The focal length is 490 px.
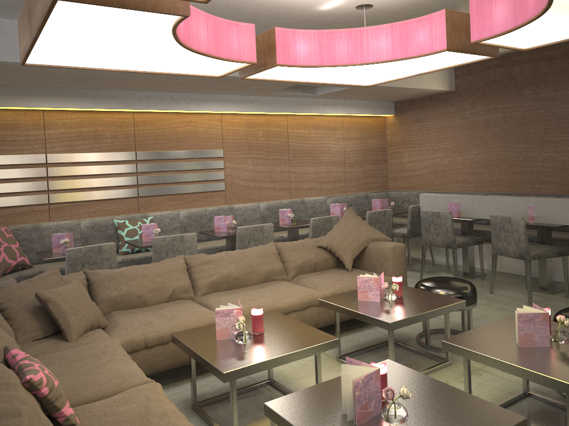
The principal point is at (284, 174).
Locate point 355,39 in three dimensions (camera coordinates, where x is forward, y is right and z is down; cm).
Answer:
(297, 43, -82)

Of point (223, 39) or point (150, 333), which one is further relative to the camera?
point (150, 333)

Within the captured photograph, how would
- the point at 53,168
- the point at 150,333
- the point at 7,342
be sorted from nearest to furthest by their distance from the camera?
the point at 7,342 → the point at 150,333 → the point at 53,168

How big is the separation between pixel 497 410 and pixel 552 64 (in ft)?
15.5

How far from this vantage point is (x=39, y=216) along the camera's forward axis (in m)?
4.92

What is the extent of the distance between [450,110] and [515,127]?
37.5 inches

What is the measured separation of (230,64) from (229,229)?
8.03 feet

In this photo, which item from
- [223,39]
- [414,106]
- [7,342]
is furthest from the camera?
[414,106]

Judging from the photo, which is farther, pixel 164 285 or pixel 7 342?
pixel 164 285

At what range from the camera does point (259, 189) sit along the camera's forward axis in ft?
20.7

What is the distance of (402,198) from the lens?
7.11 metres

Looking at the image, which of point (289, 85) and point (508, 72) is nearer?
point (289, 85)

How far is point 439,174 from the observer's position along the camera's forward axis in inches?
266

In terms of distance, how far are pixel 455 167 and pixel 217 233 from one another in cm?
343

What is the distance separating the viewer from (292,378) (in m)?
3.02

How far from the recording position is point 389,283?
3.57 meters

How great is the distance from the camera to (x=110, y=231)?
513 cm

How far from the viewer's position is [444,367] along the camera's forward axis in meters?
3.06

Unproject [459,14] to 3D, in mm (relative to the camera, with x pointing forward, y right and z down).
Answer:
(2734, 976, -893)

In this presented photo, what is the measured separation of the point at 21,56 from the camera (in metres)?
2.49

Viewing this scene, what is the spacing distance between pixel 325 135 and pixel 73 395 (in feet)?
17.3

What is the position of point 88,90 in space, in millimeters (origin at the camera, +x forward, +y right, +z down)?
(5011, -2004, -861)

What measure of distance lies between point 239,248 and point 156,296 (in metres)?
1.26
